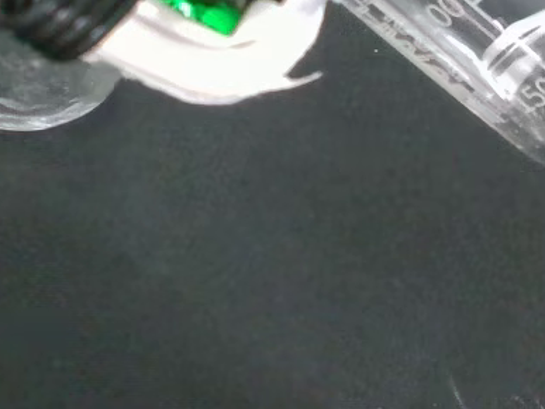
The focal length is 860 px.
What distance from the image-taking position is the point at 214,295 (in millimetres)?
248

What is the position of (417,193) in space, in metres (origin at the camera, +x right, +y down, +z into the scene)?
(0.050, -0.004, 0.292)

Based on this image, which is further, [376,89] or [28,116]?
[376,89]

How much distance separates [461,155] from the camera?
306mm

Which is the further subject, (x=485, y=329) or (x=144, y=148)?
(x=485, y=329)

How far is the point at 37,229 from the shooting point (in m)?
0.232

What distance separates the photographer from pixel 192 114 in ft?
0.859

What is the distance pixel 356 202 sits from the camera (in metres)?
0.280

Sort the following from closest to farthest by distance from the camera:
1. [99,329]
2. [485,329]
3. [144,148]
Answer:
[99,329], [144,148], [485,329]

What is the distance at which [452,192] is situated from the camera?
299 mm

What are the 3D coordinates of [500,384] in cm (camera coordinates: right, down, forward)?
(7.6, 6.0, 28.4)

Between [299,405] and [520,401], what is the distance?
84 mm

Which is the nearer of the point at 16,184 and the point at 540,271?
the point at 16,184

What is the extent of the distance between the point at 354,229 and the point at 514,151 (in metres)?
0.083

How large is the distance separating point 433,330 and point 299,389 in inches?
2.11

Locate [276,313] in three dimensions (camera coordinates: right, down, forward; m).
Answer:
(0.001, 0.032, 0.255)

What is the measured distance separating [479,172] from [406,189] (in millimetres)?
35

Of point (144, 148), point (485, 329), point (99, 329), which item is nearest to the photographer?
point (99, 329)

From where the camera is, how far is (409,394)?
267 millimetres

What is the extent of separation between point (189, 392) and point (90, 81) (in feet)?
0.301

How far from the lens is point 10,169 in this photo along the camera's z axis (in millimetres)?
233

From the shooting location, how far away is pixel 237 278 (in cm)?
25.3

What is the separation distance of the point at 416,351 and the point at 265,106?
92 millimetres
